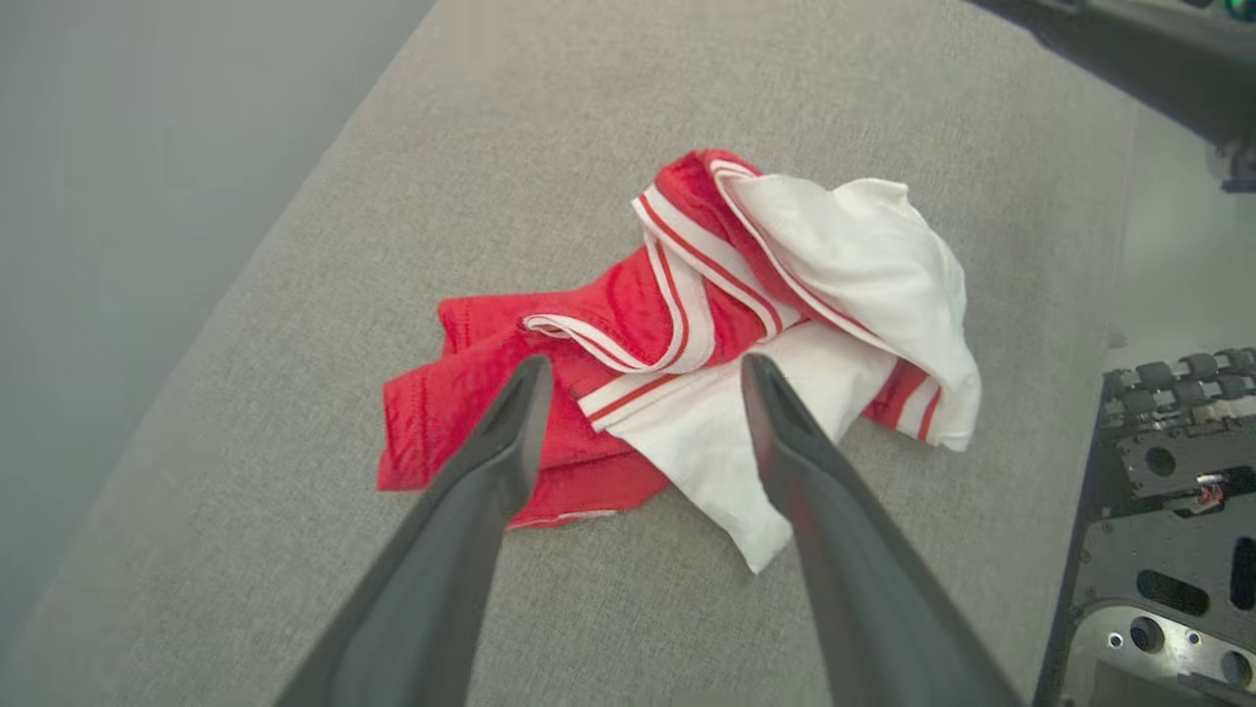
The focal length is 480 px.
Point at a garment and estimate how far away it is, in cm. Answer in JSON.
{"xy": [688, 294], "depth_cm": 21.3}
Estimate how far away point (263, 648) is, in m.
0.215
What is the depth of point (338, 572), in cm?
22.3
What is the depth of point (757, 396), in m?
0.096
